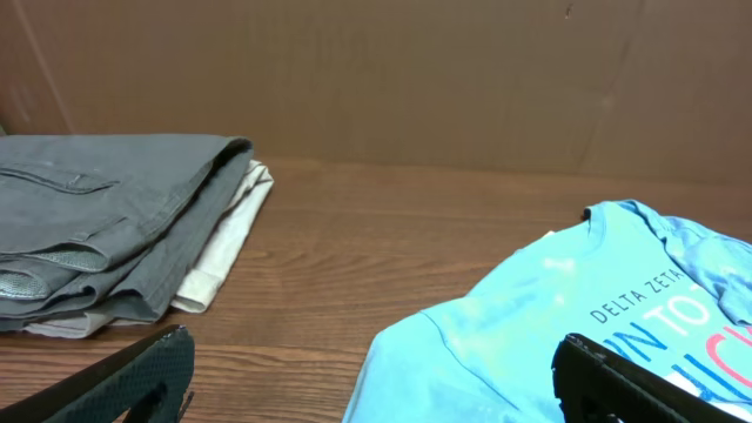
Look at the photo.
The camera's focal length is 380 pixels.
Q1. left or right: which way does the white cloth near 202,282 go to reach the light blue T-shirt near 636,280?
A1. Right

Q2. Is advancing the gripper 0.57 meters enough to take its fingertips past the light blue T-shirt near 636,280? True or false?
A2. True

